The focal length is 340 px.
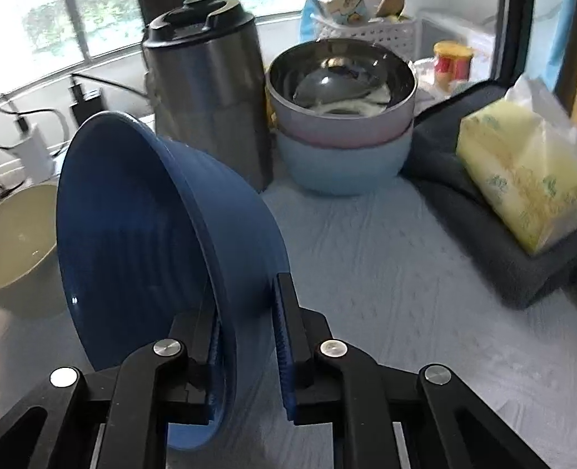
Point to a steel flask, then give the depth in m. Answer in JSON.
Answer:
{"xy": [208, 85], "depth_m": 0.219}

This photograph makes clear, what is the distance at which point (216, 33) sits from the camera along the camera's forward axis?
0.194 metres

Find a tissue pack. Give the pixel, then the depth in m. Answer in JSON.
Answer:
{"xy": [530, 174], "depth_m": 0.200}

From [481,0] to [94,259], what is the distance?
7.941 ft

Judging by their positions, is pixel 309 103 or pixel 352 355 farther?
pixel 309 103

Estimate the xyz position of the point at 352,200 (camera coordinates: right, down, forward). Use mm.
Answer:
(56, -29, 295)

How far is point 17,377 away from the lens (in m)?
0.187

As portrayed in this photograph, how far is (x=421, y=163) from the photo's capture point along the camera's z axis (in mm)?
286

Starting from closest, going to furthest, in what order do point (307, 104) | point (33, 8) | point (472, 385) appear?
point (472, 385), point (307, 104), point (33, 8)

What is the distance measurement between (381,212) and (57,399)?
0.266 metres

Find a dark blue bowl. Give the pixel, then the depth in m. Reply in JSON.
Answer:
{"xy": [153, 240], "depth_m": 0.182}

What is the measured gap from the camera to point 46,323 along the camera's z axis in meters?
0.222

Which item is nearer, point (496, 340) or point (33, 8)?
point (496, 340)

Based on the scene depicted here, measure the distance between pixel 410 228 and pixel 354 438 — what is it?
231mm

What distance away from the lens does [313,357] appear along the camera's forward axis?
83 mm

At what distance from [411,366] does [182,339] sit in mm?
159

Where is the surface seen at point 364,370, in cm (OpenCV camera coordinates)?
(1.9, 3.3, 7.7)

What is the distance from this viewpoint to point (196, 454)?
0.165 meters

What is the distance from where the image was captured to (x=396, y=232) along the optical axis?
26.6 centimetres

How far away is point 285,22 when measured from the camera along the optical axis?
1751 millimetres
